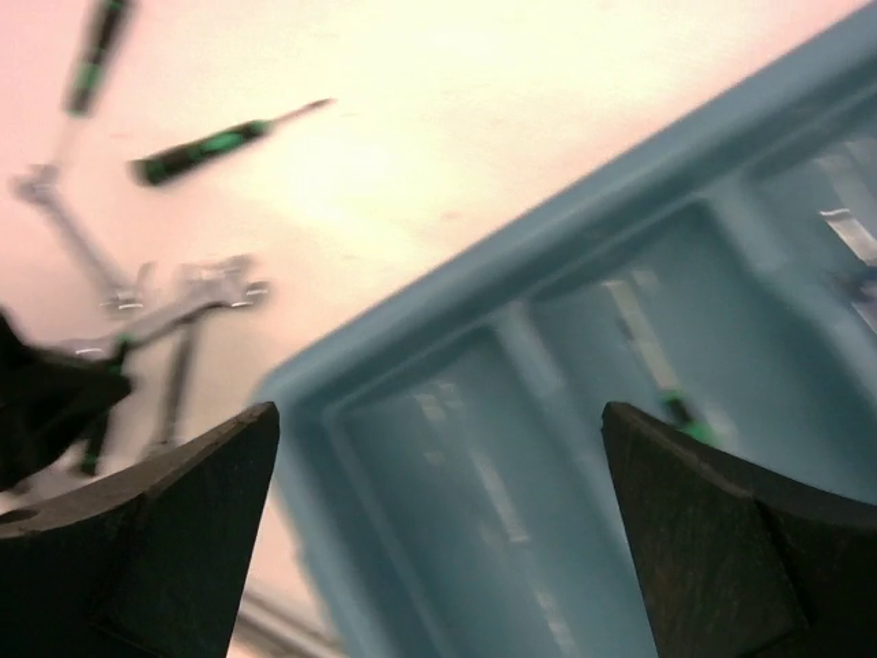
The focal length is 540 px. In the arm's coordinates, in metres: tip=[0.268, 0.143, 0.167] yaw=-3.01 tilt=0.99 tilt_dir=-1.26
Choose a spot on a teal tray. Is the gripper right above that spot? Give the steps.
Teal tray: at (411, 329)
Where the gripper would land: (519, 406)
Gap right in the picture ≈ -0.039 m
Gap up in the picture ≈ 0.037 m
Picture right, in the arm's axes = (cos(yaw), sin(yaw)) = (cos(-3.01), sin(-3.01)) = (-0.991, -0.131)
Picture up, in the arm's axes = (-sin(yaw), cos(yaw)) = (0.131, -0.991)
Move = gap right × picture right + gap up × picture up = -0.039 × (-0.991, -0.131) + 0.037 × (0.131, -0.991) = (0.043, -0.032) m
New position = tip + move = (0.268, 0.143) + (0.043, -0.032) = (0.311, 0.111) m
Length of the move = √(0.043² + (-0.032)²) = 0.054 m
Lined up (within 0.02 m)? 0.054 ≥ 0.02, so no
